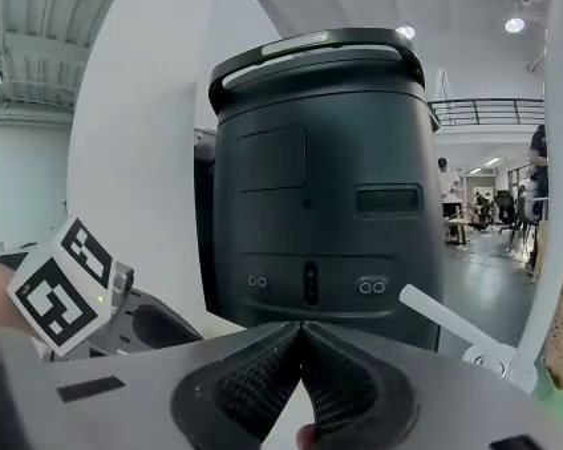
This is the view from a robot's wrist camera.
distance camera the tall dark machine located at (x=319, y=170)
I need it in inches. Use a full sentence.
In camera coordinates, the tall dark machine located at (x=319, y=170) has a depth of 14.1 inches.
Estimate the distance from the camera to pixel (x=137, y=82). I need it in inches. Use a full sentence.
The distance between the lens and pixel (x=137, y=82) is 11.7 inches.
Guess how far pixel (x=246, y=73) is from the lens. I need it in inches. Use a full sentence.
By my estimate, pixel (x=246, y=73) is 16.2 inches from the camera.
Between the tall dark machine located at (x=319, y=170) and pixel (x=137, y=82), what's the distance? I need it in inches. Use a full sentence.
distance from the tall dark machine located at (x=319, y=170) to pixel (x=137, y=82) is roughly 15.5 inches
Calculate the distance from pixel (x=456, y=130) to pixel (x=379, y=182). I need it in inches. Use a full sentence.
distance from pixel (x=456, y=130) to pixel (x=379, y=182) is roughly 221.5 inches
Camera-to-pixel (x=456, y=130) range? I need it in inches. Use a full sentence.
Looking through the camera, pixel (x=456, y=130) is about 140.2 inches away.
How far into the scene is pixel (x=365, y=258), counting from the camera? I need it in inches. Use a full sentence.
From where the picture was taken, pixel (x=365, y=258) is about 13.5 inches away.
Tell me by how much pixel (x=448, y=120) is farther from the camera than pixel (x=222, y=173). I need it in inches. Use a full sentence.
Pixel (x=448, y=120) is more remote from the camera than pixel (x=222, y=173) by 128.9 inches.
